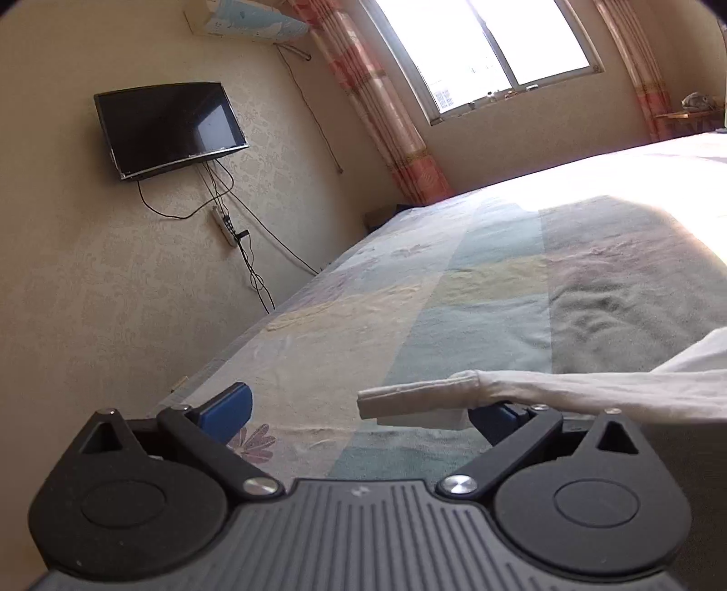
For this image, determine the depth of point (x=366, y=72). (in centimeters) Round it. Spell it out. two hundred centimetres
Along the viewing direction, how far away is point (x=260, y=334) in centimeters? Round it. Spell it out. seventy-three centimetres
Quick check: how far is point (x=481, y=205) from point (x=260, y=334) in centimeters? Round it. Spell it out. seventy-six centimetres
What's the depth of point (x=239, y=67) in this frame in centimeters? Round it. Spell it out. one hundred sixty-six centimetres
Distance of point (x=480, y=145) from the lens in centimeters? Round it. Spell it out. two hundred eight centimetres
